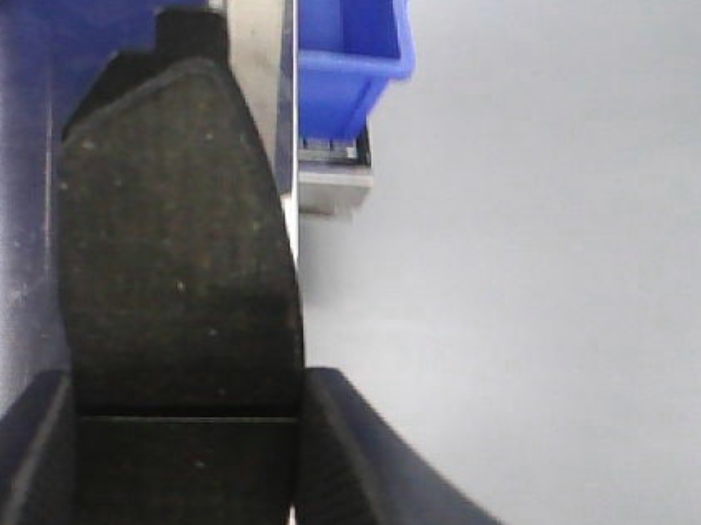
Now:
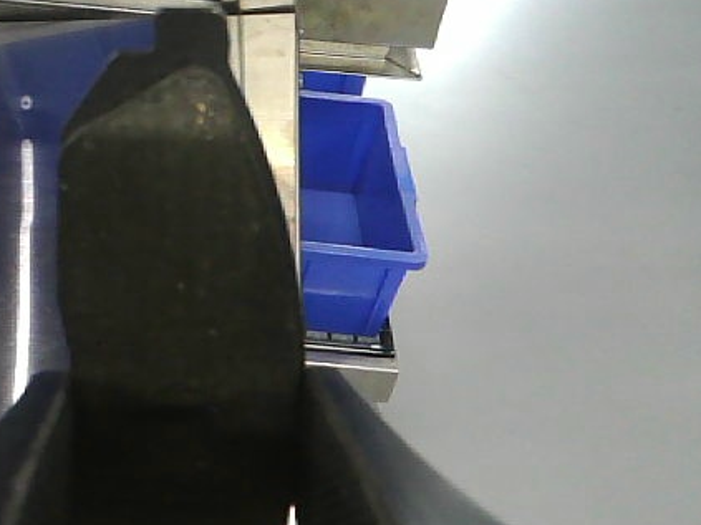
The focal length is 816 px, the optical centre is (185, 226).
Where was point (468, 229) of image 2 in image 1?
[454, 9]
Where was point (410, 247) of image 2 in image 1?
[396, 53]
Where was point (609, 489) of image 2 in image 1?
[560, 281]
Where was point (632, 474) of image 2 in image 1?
[584, 267]
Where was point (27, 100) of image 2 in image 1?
out of view
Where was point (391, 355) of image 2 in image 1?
[367, 163]
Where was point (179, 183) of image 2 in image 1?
moved
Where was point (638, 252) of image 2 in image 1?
[625, 38]
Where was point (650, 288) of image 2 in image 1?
[631, 78]
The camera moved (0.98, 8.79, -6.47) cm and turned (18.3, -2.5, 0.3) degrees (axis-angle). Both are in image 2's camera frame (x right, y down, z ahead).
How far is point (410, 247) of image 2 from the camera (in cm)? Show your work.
Match in image 1: (396, 53)
Lens distortion: small
Without the rotation = (396, 53) rotated by (-18.3, 2.5, -0.3) degrees = (431, 315)
Disparity in y = 315 - 247 = 68 px
Pixels from centre = 315 - 226 = 89 px
Depth = (focal length · move down - pixels from centre · move ahead) / disparity = (816 · 8.79 - 89 · (-6.47)) / 68 = (7172.64 - (-575.83)) / 68 = 7748.47 / 68 = 113.9 cm
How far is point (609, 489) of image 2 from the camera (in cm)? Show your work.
Match in image 1: (560, 281)
Lens distortion: small
Without the rotation = (560, 281) rotated by (-18.3, 2.5, -0.3) degrees = (637, 561)
Disparity in y = 561 - 489 = 72 px
Pixels from centre = 561 - 226 = 335 px
Depth = (focal length · move down - pixels from centre · move ahead) / disparity = (816 · 8.79 - 335 · (-6.47)) / 72 = (7172.64 - (-2167.45)) / 72 = 9340.09 / 72 = 129.7 cm
